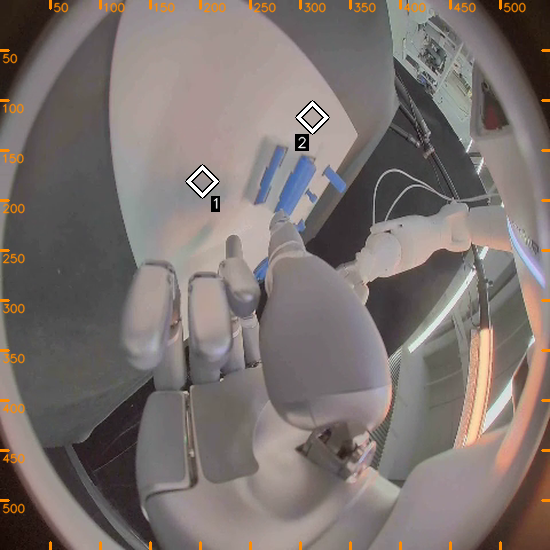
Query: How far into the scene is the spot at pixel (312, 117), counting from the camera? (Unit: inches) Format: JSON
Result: {"estimate_in": 5}
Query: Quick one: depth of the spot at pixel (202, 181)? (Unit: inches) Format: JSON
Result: {"estimate_in": 4}
